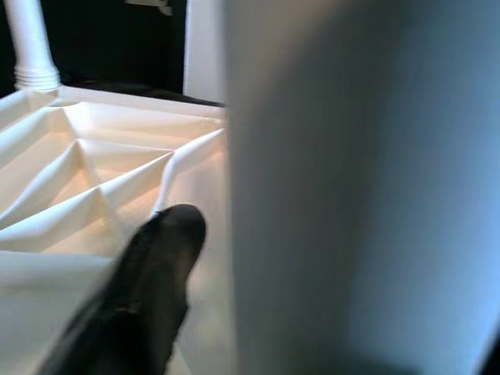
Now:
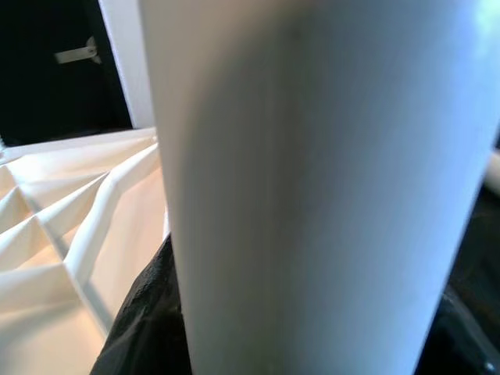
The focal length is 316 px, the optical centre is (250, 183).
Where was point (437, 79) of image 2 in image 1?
out of view
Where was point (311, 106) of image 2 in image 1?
out of view
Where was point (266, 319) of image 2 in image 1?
out of view
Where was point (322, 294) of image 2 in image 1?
out of view
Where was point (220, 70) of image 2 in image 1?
out of view
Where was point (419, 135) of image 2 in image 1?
out of view
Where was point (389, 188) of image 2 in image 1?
out of view
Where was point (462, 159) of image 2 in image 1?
out of view
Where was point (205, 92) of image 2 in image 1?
out of view
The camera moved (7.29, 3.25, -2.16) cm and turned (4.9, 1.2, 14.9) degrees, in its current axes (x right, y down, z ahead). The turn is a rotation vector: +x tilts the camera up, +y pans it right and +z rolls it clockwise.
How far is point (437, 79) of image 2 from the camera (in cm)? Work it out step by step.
In image 1: out of view, so can't triangulate
Estimated depth ≈ 4.4 cm
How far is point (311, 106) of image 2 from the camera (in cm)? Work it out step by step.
In image 1: out of view, so can't triangulate
Estimated depth ≈ 4.5 cm
